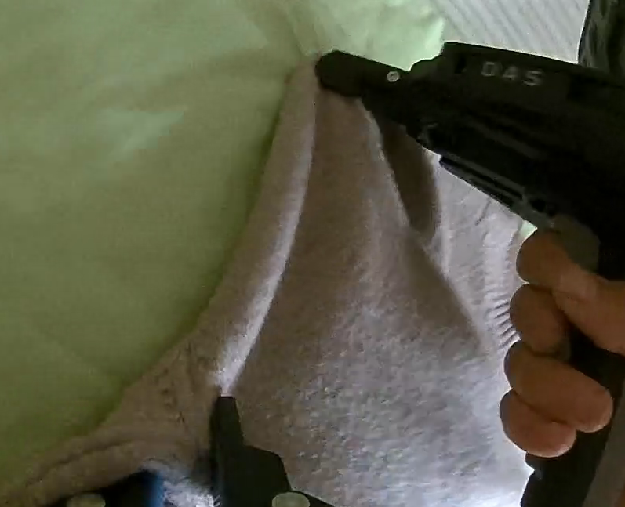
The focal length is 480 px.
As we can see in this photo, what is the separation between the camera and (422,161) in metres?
0.196

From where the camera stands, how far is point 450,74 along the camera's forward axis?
0.495 ft

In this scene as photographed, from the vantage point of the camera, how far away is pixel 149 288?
4.71 inches

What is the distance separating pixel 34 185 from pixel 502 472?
222 millimetres

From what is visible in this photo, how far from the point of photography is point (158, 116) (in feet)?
0.447

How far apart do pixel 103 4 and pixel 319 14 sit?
0.349 ft

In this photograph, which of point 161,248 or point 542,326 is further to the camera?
point 542,326

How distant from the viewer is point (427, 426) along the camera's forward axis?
161 millimetres

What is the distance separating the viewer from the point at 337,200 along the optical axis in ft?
0.528

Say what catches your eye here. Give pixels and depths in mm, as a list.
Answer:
- beige knitted sweater [354, 325]: 147 mm

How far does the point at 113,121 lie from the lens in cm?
12.6

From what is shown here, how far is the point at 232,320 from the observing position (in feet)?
0.412

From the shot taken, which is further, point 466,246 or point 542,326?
point 466,246

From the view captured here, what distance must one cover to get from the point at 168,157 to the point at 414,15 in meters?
0.210

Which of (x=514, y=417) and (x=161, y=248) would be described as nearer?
(x=161, y=248)

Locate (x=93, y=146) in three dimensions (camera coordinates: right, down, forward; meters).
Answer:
(-0.058, -0.030, 0.119)

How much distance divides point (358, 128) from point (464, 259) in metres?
0.079

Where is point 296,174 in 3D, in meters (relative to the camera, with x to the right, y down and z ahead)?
(-0.005, -0.026, 0.156)
